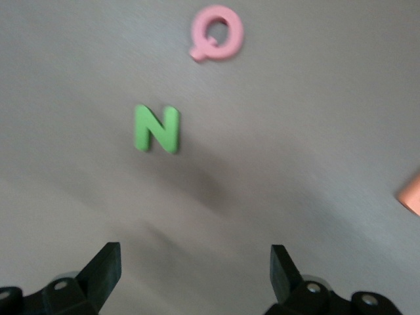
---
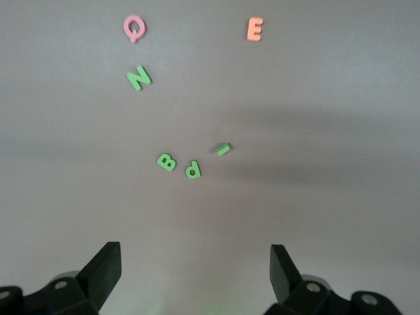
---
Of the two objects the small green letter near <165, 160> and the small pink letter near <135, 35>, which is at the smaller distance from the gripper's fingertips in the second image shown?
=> small green letter
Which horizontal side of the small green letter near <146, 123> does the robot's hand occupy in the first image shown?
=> right
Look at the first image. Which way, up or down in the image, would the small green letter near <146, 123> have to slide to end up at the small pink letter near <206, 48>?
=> up
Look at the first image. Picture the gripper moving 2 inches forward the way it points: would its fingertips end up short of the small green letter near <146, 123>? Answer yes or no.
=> No.
